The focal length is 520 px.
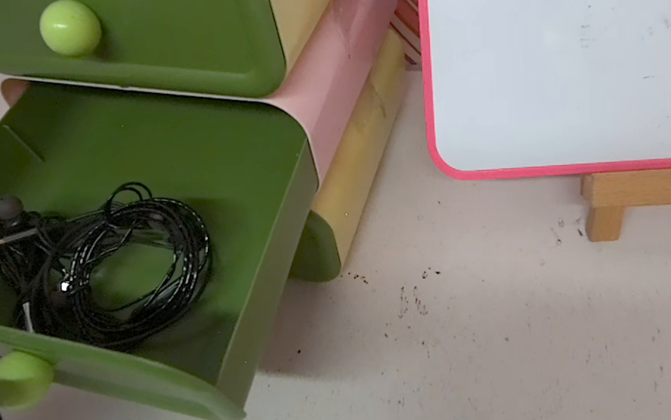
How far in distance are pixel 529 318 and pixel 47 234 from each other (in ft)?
0.932

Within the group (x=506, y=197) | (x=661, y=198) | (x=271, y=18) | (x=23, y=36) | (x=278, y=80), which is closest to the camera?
(x=271, y=18)

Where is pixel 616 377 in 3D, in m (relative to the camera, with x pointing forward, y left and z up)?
(0.292, -0.164, -0.090)

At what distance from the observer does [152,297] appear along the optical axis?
0.291 meters

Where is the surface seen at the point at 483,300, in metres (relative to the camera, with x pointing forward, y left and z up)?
(0.339, -0.099, -0.054)

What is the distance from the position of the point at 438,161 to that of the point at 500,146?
41 millimetres

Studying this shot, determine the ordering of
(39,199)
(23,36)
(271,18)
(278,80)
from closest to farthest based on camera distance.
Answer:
(271,18) < (278,80) < (23,36) < (39,199)

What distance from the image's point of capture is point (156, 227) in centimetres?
31.2

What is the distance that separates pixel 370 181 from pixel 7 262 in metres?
0.218

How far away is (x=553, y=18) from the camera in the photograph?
11.67 inches

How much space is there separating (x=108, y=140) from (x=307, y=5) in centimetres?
18.7

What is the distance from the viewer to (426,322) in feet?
1.108

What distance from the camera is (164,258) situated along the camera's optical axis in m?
0.310

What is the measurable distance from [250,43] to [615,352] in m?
0.261

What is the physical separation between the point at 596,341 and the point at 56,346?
0.281 metres

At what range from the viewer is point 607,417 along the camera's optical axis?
0.281 m

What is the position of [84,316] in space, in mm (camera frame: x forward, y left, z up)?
(293, 127, -50)

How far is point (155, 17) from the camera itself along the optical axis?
0.238 metres

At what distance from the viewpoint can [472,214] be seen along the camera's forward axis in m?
0.383

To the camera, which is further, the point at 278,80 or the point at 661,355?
the point at 661,355

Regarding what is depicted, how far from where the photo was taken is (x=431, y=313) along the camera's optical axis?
0.341 m

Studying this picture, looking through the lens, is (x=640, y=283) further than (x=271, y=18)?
Yes
